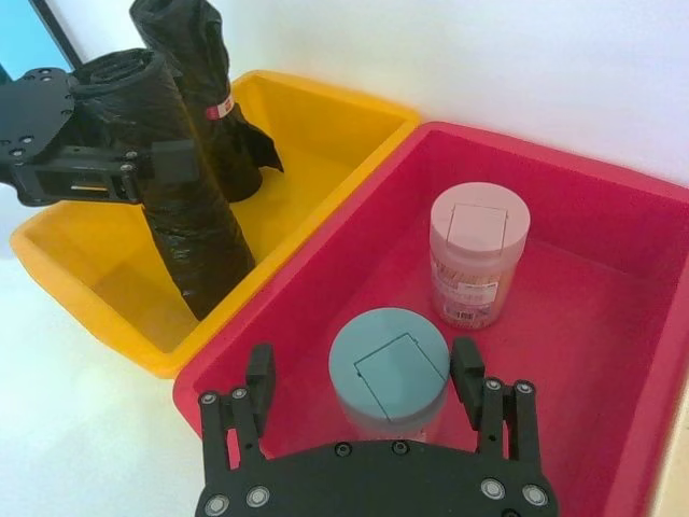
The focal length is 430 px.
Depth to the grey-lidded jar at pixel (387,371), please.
The distance between the camera and the grey-lidded jar at pixel (387,371) comes out to 16.9 cm.

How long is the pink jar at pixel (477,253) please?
Along its longest axis, the pink jar at pixel (477,253) measures 8.6 cm.

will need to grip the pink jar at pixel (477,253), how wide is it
The physical width of the pink jar at pixel (477,253) comes out to 4.7 cm.

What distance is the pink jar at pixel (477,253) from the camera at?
Judging by eye, the pink jar at pixel (477,253) is 20.5 cm from the camera.

